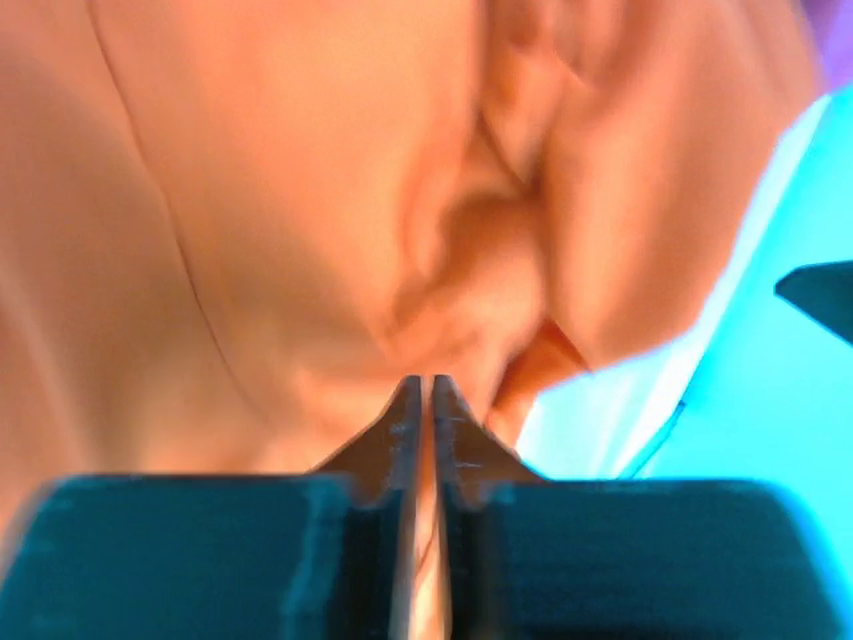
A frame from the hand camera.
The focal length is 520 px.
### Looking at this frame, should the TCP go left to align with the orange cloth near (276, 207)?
Yes

